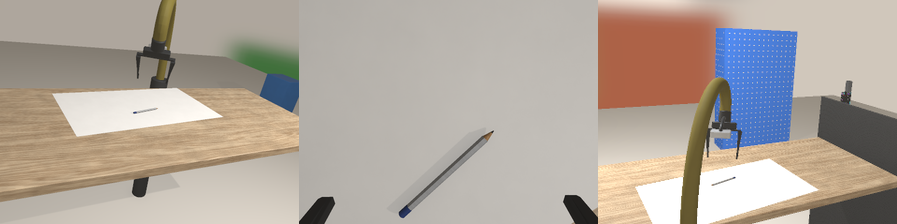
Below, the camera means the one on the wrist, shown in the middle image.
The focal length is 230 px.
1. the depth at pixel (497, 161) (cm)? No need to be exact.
about 22 cm
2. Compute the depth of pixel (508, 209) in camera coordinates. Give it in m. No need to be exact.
about 0.22 m
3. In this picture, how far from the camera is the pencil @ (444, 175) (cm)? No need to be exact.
about 21 cm
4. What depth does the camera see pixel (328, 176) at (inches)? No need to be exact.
about 9 in
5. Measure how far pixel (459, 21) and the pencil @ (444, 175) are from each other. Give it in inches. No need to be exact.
about 6 in
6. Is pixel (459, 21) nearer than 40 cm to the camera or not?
yes
